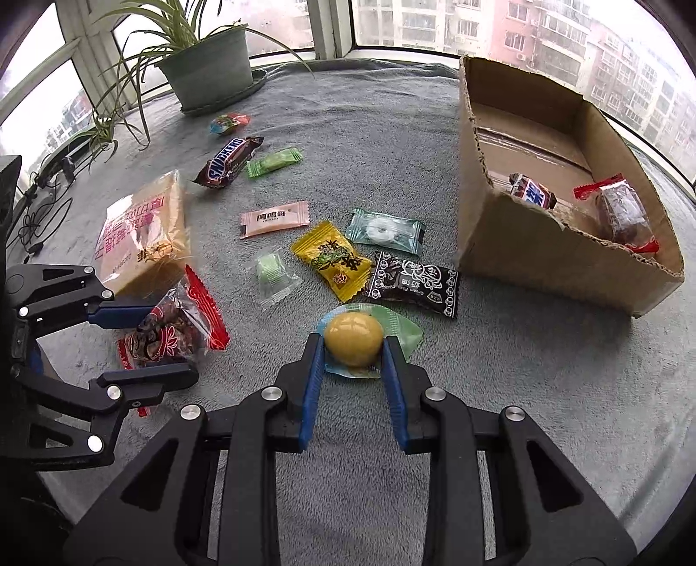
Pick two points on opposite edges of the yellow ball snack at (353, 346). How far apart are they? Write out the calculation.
True span ≈ 2.7 cm
Opposite edges: (353, 311), (353, 370)
Apparent span = 370 - 311 = 59 px
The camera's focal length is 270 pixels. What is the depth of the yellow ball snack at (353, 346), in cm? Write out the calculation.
Distance = focal length · true span / apparent span = 270 · 2.7 / 59 = 12.4 cm
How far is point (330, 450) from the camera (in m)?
0.10
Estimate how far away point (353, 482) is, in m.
0.10
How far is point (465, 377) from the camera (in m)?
0.12
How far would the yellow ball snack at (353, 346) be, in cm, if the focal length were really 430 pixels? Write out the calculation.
Distance = focal length · true span / apparent span = 430 · 2.7 / 59 = 19.7 cm
